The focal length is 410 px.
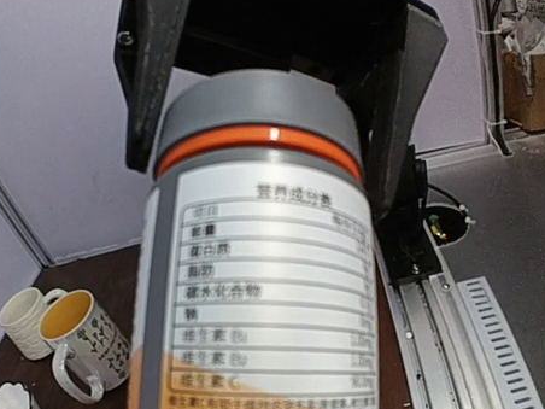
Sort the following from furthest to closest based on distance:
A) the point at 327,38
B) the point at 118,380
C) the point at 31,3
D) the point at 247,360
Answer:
1. the point at 31,3
2. the point at 118,380
3. the point at 327,38
4. the point at 247,360

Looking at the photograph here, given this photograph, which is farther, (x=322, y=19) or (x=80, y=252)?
(x=80, y=252)

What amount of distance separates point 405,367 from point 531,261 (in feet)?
0.74

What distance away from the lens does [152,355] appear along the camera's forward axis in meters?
0.06

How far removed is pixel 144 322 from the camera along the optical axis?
0.220ft

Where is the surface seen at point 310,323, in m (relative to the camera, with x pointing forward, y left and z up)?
(0.061, -0.006, -0.018)

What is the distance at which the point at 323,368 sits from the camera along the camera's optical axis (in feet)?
0.19

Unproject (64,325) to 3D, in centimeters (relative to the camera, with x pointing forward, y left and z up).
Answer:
(47.3, 27.6, -15.7)

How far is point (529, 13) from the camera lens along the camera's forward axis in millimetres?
582

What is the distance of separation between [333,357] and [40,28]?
774mm

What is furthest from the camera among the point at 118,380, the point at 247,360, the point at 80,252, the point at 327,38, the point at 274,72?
the point at 80,252

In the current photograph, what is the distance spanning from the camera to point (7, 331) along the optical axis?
0.53 metres

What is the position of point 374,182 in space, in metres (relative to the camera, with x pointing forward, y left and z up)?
(0.119, -0.030, 0.007)

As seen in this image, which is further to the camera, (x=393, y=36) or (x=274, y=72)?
(x=393, y=36)

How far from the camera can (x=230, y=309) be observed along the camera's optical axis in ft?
0.20

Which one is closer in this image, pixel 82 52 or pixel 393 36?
pixel 393 36

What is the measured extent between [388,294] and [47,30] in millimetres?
704

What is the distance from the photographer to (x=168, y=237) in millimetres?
71

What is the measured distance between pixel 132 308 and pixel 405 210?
17.41 inches

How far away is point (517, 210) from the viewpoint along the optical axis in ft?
1.76

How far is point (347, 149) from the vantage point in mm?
85

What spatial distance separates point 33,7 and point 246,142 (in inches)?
29.33
